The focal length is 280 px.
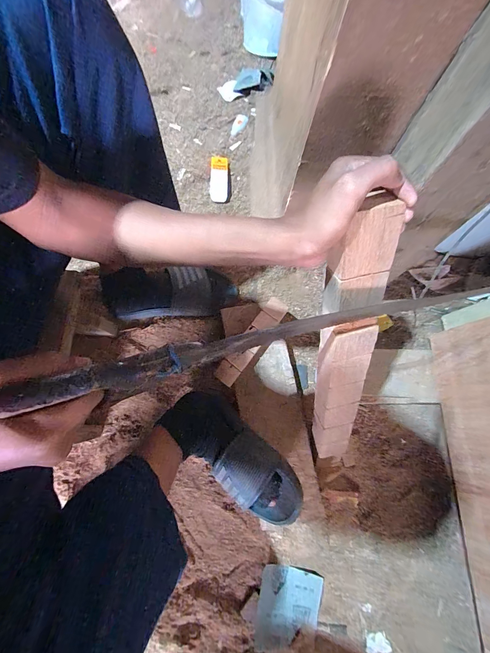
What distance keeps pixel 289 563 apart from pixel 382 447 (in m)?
0.273

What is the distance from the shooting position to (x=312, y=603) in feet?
1.645

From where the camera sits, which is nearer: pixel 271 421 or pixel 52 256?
pixel 52 256

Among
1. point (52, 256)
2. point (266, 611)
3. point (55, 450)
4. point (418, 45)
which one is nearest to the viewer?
point (55, 450)

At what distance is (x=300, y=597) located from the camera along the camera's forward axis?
1.654 ft

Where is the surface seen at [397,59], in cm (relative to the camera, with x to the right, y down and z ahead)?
(16.3, -28.6, 30.1)

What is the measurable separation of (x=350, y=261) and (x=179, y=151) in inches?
26.40

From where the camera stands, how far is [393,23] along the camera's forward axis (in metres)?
0.274

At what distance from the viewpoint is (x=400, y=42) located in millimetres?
288

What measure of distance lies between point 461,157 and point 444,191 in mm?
44

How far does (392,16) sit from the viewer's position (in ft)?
0.883

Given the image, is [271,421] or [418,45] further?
[271,421]

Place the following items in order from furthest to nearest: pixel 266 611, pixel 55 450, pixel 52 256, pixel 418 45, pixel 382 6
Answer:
1. pixel 266 611
2. pixel 52 256
3. pixel 418 45
4. pixel 382 6
5. pixel 55 450

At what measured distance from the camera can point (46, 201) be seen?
0.258m

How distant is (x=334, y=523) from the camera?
53.6 centimetres

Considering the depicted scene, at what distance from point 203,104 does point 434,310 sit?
808 mm

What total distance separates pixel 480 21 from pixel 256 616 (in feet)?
2.755

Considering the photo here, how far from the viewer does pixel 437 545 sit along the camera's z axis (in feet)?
1.686

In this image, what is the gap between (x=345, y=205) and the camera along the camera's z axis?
0.210m

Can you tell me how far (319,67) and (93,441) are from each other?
691 mm

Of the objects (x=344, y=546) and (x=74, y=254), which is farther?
(x=344, y=546)

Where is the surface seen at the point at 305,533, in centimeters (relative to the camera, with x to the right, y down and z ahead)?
(11.3, 38.6, 53.4)

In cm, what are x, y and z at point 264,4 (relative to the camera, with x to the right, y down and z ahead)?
(5.2, -84.6, 73.9)
